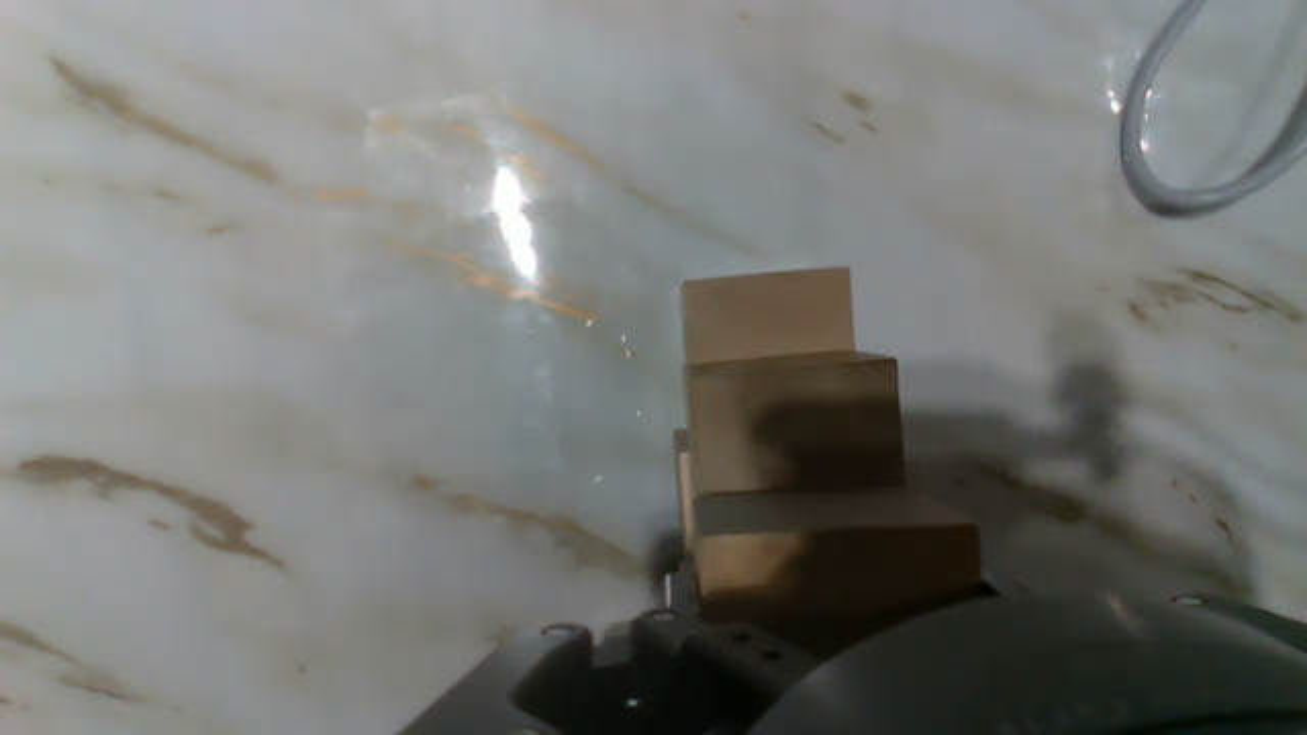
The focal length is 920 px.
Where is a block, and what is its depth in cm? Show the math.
Location: (768, 315)
Endpoints: (682, 324), (853, 307)
Size in pixels = √((853 - 682)² + (324 - 307)²) = 172 px
Actual size ≈ 5.8 cm
Distance from the camera = focal length × actual size / size in pixels = 920 × 5.8 / 172 = 31.0 cm
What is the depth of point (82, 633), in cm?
36.7
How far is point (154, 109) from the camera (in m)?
0.358
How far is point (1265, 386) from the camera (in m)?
0.384
